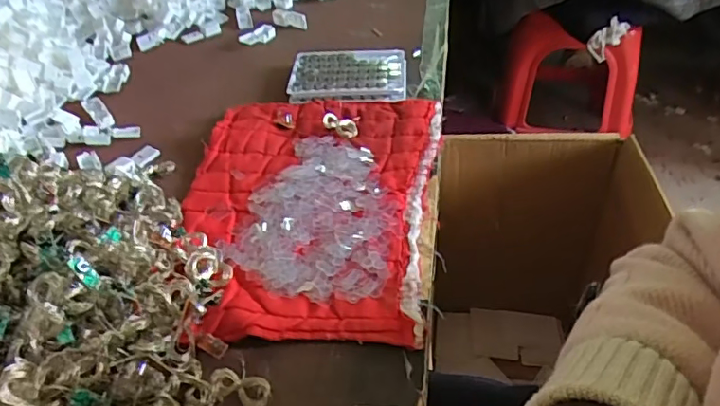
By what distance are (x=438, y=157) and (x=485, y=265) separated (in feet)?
2.175

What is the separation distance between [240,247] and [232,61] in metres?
0.347

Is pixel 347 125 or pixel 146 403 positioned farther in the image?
pixel 347 125

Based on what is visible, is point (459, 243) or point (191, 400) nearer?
point (191, 400)

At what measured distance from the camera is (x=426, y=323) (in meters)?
0.387

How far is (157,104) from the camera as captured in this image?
26.20 inches

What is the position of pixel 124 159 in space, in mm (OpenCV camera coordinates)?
(-234, -43, 546)

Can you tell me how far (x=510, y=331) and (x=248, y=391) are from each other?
38.21 inches

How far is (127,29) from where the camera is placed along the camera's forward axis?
30.46 inches

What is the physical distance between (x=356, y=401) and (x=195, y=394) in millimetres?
106

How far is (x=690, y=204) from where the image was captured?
152.0 cm

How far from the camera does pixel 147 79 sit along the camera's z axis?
703 millimetres

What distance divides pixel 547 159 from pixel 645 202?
0.236 metres

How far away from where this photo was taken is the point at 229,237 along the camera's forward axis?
46.2 centimetres

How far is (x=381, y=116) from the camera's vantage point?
57.5 cm

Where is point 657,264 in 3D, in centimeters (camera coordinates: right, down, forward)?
(16.9, 3.5, 31.3)

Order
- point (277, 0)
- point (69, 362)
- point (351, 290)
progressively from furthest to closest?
point (277, 0) → point (351, 290) → point (69, 362)

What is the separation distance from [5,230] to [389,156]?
315 mm

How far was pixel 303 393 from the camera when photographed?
0.360m

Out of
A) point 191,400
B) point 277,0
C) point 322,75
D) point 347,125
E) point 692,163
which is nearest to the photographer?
point 191,400

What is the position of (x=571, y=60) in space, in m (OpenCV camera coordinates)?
(0.639, -0.430, 1.657)

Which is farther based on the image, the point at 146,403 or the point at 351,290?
the point at 351,290

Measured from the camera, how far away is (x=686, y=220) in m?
0.324
